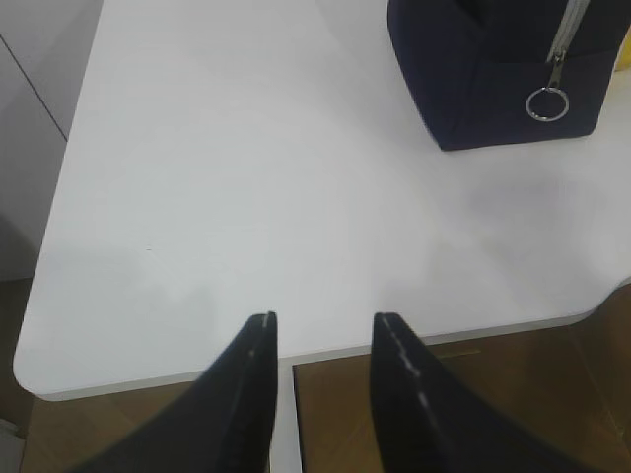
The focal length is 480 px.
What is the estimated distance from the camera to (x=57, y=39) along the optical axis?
0.663 metres

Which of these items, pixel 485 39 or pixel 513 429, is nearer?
pixel 513 429

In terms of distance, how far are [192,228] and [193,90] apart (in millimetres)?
151

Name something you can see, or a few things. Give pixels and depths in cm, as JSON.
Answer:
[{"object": "bag", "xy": [473, 69], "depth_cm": 35.6}]

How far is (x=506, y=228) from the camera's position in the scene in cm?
36.9

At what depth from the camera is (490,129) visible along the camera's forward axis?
0.405m

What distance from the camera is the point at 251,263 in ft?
1.129

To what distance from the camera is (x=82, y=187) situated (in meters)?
0.378

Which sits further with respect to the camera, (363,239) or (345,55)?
(345,55)

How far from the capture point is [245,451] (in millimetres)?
77

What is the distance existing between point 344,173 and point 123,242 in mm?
176

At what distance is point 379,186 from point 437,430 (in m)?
0.324

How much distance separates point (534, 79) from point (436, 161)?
9.4cm

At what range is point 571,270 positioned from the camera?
1.150ft

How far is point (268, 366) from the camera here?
101 mm

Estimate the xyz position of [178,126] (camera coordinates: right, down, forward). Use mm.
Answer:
(-117, -80, 417)

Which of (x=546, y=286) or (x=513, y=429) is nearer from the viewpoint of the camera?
(x=513, y=429)

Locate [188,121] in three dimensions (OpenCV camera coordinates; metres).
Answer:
(-0.109, -0.086, 0.421)
